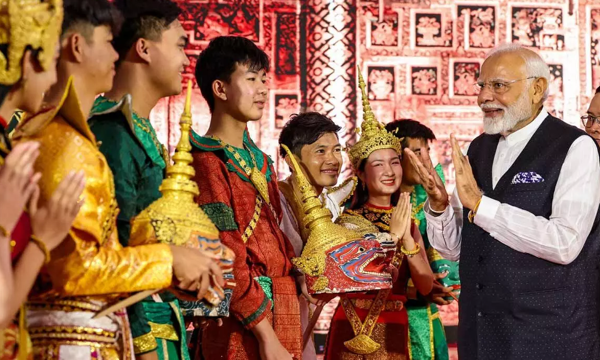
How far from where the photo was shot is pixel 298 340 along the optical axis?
2.76 metres

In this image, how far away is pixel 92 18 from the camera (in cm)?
180

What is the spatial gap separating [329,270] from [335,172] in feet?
3.29

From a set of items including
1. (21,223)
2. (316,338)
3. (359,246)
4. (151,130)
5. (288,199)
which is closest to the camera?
(21,223)

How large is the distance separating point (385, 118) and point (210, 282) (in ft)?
13.7

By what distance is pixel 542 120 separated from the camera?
3122mm

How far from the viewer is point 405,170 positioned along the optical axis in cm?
407

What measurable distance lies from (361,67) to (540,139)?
2908 mm

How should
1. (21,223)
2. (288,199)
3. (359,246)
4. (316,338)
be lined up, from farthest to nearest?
(316,338) → (288,199) → (359,246) → (21,223)

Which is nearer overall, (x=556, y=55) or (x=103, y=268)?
(x=103, y=268)

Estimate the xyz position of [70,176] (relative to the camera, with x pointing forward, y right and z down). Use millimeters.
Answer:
(1491, -459, -7)

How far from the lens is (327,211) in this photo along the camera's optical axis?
110 inches

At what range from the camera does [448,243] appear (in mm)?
3276

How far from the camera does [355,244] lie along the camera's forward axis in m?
2.68

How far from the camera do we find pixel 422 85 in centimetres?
588

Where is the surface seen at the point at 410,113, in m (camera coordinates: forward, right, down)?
(5.84, 0.87, -0.52)

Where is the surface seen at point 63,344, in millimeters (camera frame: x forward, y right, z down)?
(1642, -522, 362)

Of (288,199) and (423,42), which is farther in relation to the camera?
(423,42)

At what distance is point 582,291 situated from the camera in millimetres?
2894

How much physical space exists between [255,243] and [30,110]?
4.02 feet

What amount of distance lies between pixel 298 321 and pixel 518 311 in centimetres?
86

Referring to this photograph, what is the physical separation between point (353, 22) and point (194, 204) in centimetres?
423
